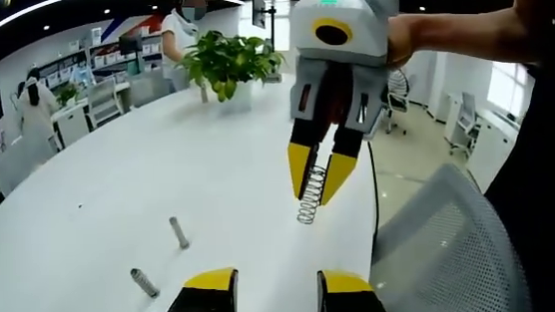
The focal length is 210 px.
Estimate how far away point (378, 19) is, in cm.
10.5
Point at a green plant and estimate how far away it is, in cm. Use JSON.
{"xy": [223, 61], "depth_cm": 63.3}
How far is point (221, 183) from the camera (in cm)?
41.3
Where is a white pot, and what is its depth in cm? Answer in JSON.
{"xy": [239, 105], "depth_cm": 78.7}
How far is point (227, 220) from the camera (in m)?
0.332
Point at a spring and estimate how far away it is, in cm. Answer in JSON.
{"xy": [311, 197], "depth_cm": 18.0}
